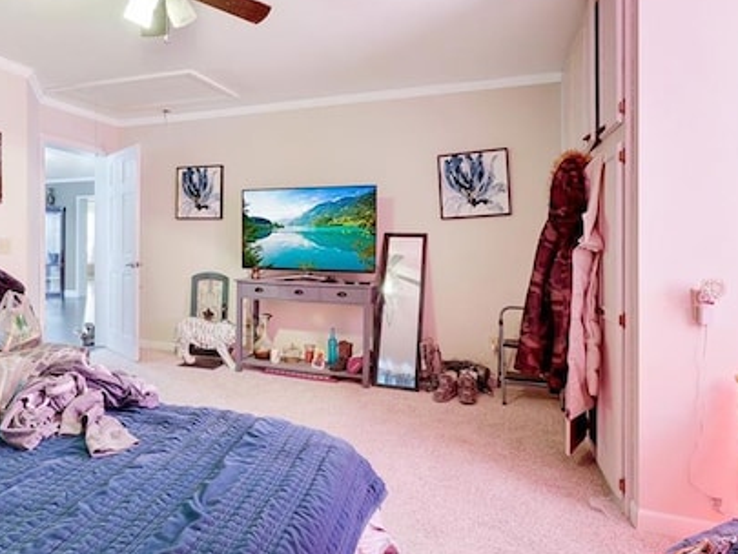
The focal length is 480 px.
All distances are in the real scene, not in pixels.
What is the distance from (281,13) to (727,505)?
3.07 metres

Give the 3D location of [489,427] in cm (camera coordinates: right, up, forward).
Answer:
(73, -94, 327)

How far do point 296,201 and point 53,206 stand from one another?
6.71m

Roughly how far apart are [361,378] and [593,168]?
233cm

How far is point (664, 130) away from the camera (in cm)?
207

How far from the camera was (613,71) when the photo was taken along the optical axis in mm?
2269

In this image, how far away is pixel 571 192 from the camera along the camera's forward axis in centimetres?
272

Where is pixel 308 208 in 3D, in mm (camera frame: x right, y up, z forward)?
(-566, 623, 4207)

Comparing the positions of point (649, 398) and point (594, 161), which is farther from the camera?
point (594, 161)

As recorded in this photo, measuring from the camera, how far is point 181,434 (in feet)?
4.13

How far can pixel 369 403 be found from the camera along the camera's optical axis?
3610mm

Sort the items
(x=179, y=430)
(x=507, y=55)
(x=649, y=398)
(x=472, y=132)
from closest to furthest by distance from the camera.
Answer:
(x=179, y=430)
(x=649, y=398)
(x=507, y=55)
(x=472, y=132)

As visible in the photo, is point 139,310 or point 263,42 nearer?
point 263,42

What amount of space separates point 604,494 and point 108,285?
440 centimetres

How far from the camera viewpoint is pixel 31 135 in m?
3.43

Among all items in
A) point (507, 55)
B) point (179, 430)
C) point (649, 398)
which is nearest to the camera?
point (179, 430)

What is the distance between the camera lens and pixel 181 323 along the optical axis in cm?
440

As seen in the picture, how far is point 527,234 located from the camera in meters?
4.07

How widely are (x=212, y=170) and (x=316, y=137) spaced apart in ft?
3.71

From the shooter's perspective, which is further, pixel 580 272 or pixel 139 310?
pixel 139 310

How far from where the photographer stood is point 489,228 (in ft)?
13.5

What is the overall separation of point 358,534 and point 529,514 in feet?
4.60

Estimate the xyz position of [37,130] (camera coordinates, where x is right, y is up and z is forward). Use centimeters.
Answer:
(-280, 124, 358)
